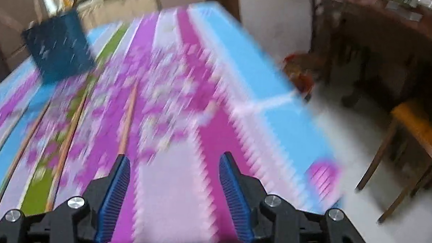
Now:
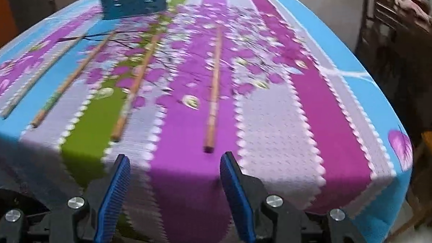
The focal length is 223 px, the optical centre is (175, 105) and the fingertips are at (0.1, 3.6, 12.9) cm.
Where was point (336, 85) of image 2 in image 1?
[250, 124]
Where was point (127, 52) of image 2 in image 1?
[57, 126]
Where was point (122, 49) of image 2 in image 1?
[53, 123]
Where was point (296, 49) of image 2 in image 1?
[208, 93]
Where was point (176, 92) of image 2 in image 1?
[90, 168]
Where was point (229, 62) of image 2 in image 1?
[137, 126]
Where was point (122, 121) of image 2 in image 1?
[49, 205]
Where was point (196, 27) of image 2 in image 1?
[115, 87]
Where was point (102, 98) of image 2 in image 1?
[37, 180]
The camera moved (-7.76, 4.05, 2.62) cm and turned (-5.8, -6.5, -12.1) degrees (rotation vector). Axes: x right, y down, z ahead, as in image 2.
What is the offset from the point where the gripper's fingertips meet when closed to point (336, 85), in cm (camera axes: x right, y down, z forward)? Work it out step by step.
Same point in image 1: (250, 124)
Lens distortion: too large to triangulate
Depth ≈ 19.5 cm
Right of the camera ≈ 17.4 cm
Down from the camera ≈ -2.3 cm
From the fingertips = (right, down, depth) - fingertips = (17.4, -2.3, 19.5) - (0.1, 3.6, 12.9) = (17.3, -5.9, 6.6) cm
Between the fingers? no
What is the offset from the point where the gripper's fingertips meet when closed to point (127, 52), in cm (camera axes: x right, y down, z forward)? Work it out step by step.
Same point in image 1: (57, 126)
Lens distortion: too large to triangulate
Depth ≈ 29.3 cm
Right of the camera ≈ -6.6 cm
Down from the camera ≈ -7.2 cm
From the fingertips = (right, down, depth) - fingertips = (-6.6, -7.2, 29.3) - (0.1, 3.6, 12.9) = (-6.7, -10.8, 16.4) cm
Between the fingers? no
